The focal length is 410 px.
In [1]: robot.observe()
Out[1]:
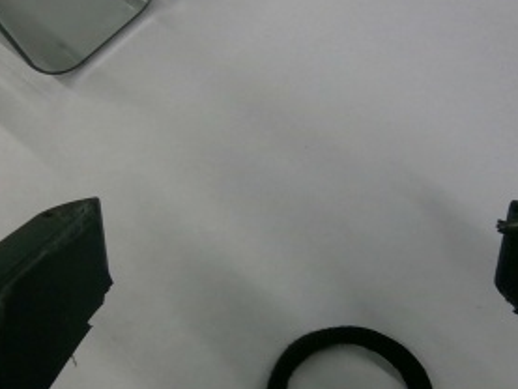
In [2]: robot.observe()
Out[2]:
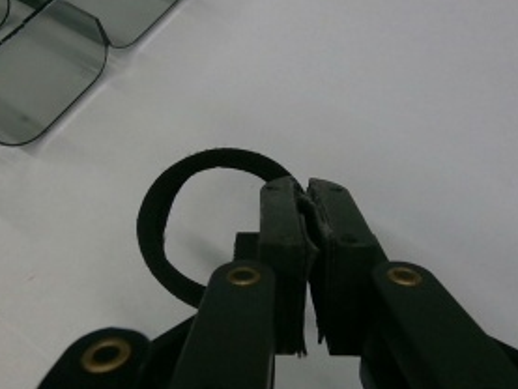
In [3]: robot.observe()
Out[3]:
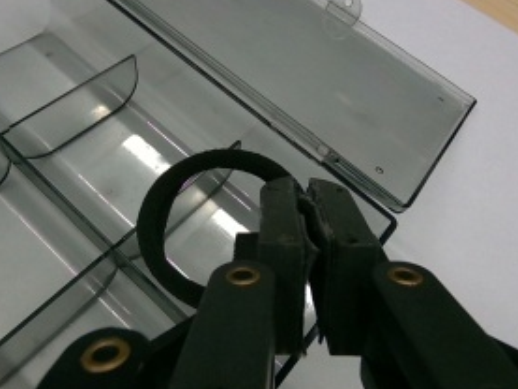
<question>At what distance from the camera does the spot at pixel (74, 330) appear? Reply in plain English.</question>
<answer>Its depth is about 13.8 cm.</answer>
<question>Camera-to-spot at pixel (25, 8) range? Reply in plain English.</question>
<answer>Roughly 20.0 cm from the viewpoint.</answer>
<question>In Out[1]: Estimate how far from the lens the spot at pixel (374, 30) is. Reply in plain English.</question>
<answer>It's about 16.5 cm away.</answer>
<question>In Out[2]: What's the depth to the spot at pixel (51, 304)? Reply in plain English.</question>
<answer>Around 14.4 cm.</answer>
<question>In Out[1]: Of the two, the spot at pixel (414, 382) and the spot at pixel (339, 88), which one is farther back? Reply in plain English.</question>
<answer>The spot at pixel (339, 88) is further.</answer>
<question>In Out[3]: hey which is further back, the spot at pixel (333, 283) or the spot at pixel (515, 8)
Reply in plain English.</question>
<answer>That's the spot at pixel (515, 8).</answer>
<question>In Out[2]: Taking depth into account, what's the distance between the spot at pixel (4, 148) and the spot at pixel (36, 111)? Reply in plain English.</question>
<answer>2.1 cm</answer>
